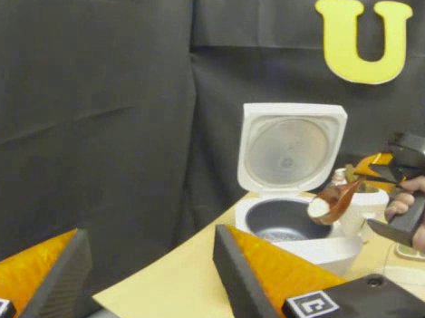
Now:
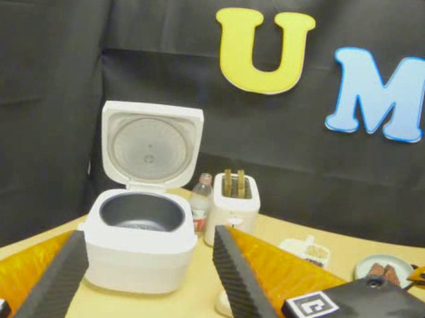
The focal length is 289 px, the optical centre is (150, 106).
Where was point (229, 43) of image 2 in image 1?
[332, 33]
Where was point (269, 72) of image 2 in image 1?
[374, 62]
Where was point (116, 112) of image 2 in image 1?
[258, 116]
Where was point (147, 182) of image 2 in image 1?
[281, 187]
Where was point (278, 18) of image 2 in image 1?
[377, 7]
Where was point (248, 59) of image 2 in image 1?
[353, 49]
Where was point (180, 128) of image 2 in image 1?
[323, 126]
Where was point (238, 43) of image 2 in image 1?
[341, 33]
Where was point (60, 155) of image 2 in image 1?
[158, 163]
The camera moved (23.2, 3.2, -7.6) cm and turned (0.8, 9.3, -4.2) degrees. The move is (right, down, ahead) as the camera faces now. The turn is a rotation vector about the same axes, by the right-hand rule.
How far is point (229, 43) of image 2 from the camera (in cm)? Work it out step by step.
Match in image 1: (332, 33)
Lens distortion: too large to triangulate
Estimated depth ~ 105.4 cm
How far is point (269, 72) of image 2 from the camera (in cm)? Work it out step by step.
Match in image 1: (374, 62)
Lens distortion: too large to triangulate
Estimated depth ~ 99.0 cm
